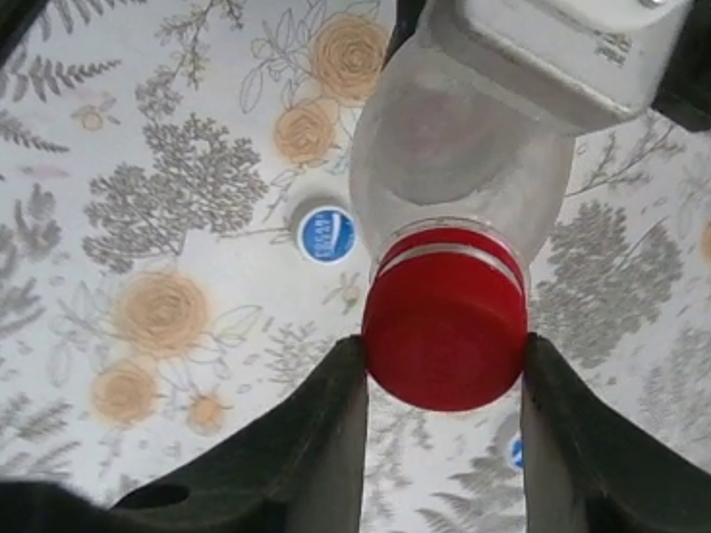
Q1. If this shot were displayed mirrored, like a selfie preview, is the red cap at (447,333) on the left or right of the blue-white cap at (329,232)?
A1. left

Q2. Is it untrue that the red cap at (447,333) is not right of the blue-white cap at (329,232)?
A2. yes

Q3. Would the red cap at (447,333) need a longer hook than the blue-white cap at (329,232) to pull it in to the camera?
A3. no

